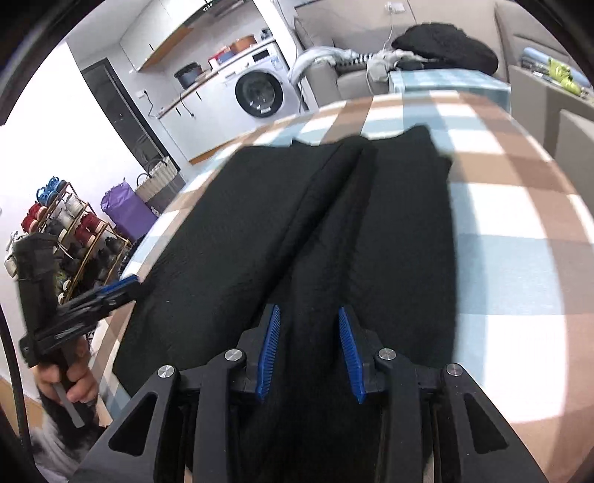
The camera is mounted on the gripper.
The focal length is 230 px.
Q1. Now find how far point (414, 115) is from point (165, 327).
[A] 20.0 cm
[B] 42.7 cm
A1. [B]

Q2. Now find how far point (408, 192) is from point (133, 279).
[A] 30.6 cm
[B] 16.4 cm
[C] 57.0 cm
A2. [A]

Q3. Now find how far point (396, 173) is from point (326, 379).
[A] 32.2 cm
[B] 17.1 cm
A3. [B]

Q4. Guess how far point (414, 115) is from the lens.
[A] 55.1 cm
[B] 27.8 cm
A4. [B]

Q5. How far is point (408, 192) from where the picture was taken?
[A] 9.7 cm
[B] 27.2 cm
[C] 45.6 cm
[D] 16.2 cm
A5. [D]

